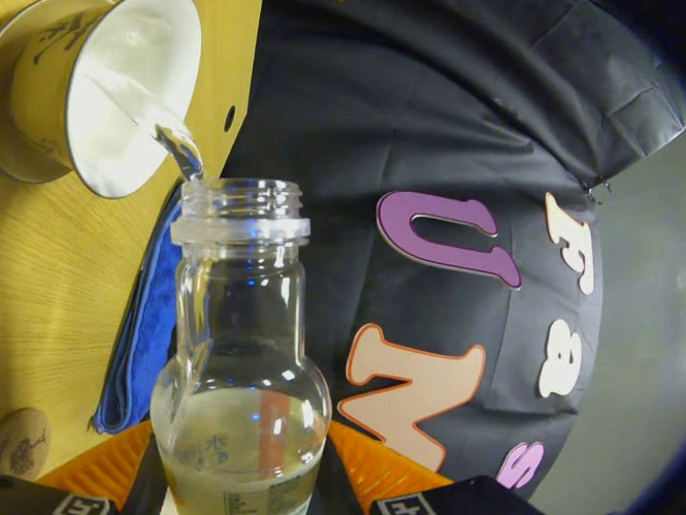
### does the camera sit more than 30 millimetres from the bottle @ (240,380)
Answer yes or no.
yes

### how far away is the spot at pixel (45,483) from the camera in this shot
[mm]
Its depth is about 45 millimetres.

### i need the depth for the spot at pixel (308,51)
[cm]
Estimated at 70.2 centimetres.

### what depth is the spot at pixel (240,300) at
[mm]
88 millimetres or so.

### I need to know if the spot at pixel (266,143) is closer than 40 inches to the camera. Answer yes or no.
yes

